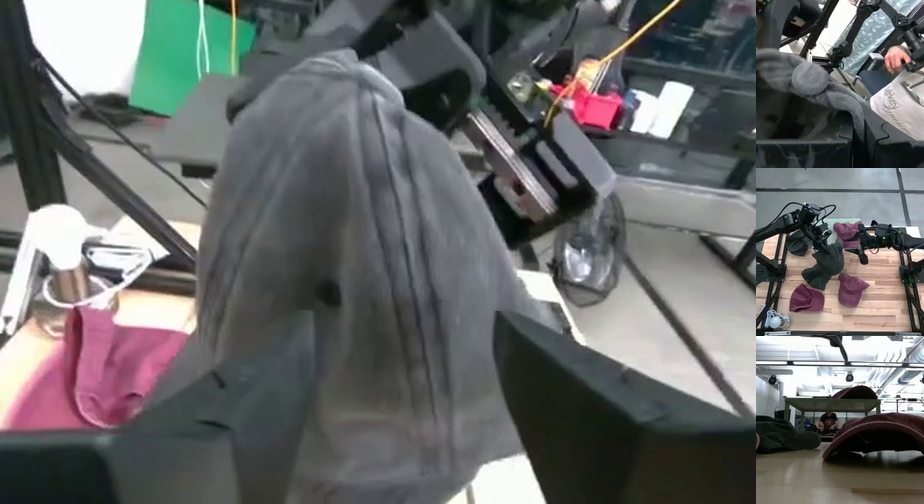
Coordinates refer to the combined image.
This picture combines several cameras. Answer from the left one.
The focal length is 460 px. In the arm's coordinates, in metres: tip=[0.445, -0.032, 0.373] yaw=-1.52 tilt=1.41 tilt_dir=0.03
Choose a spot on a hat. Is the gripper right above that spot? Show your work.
Hat: at (346, 249)
Going straight down, the gripper lands at: (403, 358)
Error right in the image ≈ -0.017 m
Error up in the image ≈ 0.013 m
Image right, in the arm's axes = (cos(yaw), sin(yaw)) = (cos(-1.52), sin(-1.52)) = (0.051, -0.999)
Image up, in the arm's axes = (-sin(yaw), cos(yaw)) = (0.999, 0.051)
Move = error right × image right + error up × image up = -0.017 × (0.051, -0.999) + 0.013 × (0.999, 0.051) = (0.012, 0.018) m
New position = tip + move = (0.445, -0.032) + (0.012, 0.018) = (0.457, -0.014) m
Length of the move = √(0.012² + 0.018²) = 0.022 m
Lined up (within 0.02 m)? 0.022 ≥ 0.02, so no
